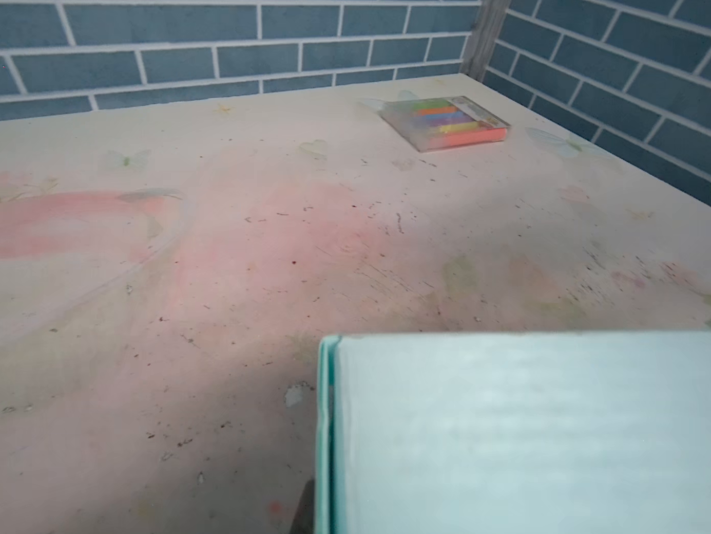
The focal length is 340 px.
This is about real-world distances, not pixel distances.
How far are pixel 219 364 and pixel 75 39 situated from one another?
1.337 ft

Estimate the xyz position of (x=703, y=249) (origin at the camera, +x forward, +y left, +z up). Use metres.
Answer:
(0.384, -0.354, 0.015)

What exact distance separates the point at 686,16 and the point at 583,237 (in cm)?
34.1

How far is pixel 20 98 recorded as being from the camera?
0.377m

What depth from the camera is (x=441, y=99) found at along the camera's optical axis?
51.6cm

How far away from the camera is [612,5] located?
0.545m

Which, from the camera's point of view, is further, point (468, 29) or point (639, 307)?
point (468, 29)

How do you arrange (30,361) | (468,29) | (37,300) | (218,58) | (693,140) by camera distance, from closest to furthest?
(30,361)
(37,300)
(218,58)
(693,140)
(468,29)

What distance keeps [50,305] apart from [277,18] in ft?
1.450

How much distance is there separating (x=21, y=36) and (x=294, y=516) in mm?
502

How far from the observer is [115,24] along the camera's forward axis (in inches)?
15.39

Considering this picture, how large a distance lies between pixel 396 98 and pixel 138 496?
1.796 feet

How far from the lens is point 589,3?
0.566 metres

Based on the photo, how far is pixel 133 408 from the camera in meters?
0.177

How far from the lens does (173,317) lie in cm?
22.1

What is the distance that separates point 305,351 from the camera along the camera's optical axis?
220 millimetres

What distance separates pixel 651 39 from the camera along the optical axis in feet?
1.696

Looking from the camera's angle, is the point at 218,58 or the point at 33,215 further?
the point at 218,58

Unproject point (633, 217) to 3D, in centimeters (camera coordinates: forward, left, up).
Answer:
(40.8, -30.2, 4.8)

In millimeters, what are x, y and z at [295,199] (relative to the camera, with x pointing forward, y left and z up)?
(333, 59, 58)

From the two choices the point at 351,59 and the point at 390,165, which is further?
the point at 351,59

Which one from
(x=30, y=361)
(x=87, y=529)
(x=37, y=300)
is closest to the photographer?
(x=87, y=529)

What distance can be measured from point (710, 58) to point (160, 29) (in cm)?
66.7
